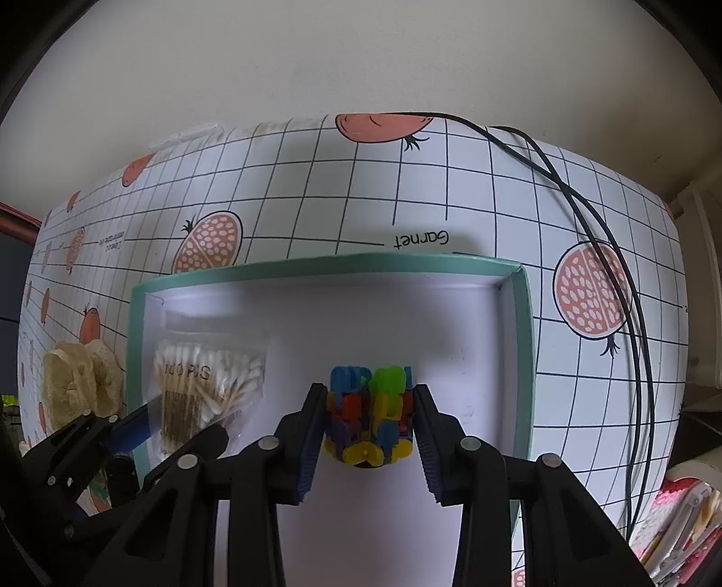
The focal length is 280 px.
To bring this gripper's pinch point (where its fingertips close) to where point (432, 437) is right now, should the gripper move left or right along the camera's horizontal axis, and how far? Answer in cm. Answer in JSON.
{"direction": "right", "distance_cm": 2.0}

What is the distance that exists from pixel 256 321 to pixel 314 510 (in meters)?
0.114

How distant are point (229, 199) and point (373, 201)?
0.106 m

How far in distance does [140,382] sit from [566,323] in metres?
0.277

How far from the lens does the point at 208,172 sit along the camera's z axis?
17.8cm

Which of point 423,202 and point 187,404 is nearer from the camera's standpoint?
point 187,404

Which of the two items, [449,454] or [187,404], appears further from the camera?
[187,404]

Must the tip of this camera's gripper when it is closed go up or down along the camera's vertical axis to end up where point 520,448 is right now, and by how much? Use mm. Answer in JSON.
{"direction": "down", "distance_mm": 24}

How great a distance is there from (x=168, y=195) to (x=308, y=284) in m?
0.180

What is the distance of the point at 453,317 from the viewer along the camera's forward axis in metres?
0.134

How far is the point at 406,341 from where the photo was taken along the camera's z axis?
136 mm

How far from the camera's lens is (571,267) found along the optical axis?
12.8cm

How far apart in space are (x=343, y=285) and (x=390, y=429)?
0.251 feet

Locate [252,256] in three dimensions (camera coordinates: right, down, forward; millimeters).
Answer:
(-71, -39, 159)

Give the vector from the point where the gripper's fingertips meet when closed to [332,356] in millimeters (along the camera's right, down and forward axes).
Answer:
(-18, -18, 11)

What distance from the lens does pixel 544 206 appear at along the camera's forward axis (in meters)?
0.135

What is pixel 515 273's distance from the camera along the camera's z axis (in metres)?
0.110

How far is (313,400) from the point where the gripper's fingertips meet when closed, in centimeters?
3.6

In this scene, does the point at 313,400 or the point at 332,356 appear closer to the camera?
the point at 313,400

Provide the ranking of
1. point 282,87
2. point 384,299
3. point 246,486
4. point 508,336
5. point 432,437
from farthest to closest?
point 282,87, point 384,299, point 508,336, point 432,437, point 246,486

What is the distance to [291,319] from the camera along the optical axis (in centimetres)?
14.5

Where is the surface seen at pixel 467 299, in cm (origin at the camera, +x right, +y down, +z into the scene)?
(5.1, -1.0, 13.3)

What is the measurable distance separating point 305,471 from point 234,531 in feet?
0.105

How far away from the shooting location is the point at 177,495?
0.050 meters

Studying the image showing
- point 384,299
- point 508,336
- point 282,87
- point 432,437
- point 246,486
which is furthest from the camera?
point 282,87

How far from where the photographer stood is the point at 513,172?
14.0 centimetres

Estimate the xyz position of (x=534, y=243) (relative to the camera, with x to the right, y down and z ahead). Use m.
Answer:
(0.096, -0.044, 0.134)
